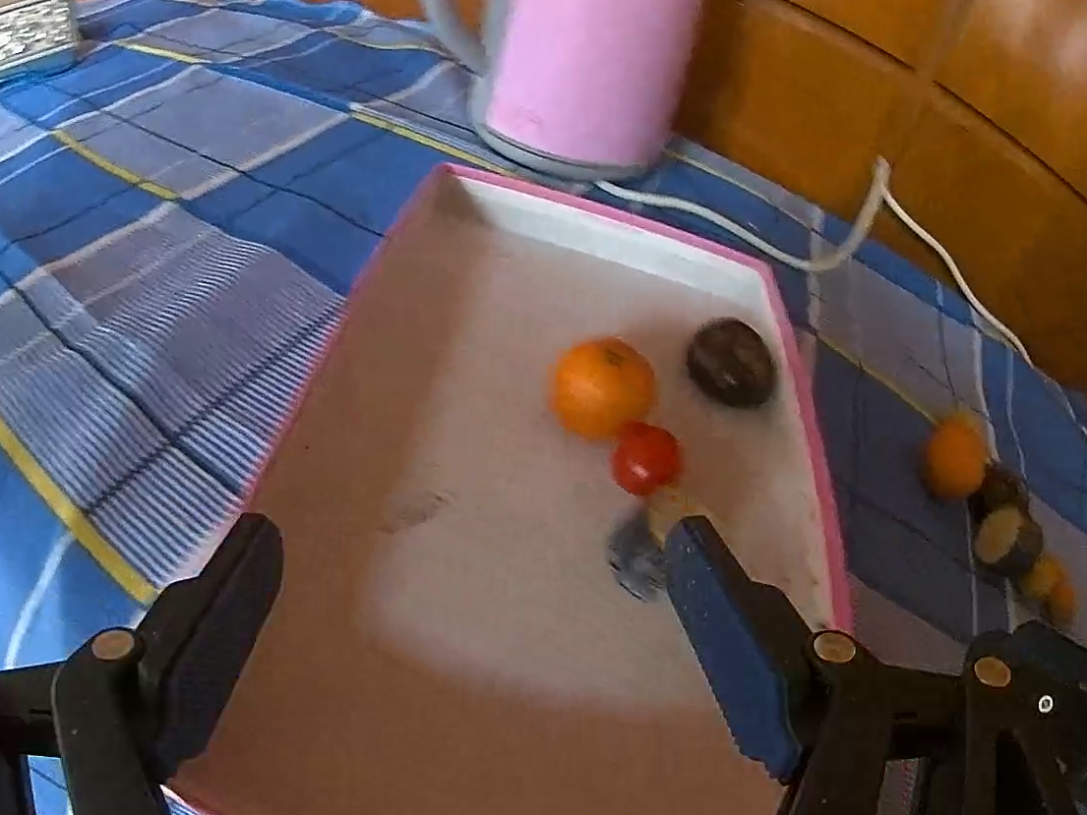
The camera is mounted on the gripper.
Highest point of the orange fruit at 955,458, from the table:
3 cm
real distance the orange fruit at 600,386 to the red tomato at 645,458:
3 cm
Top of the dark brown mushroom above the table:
3 cm
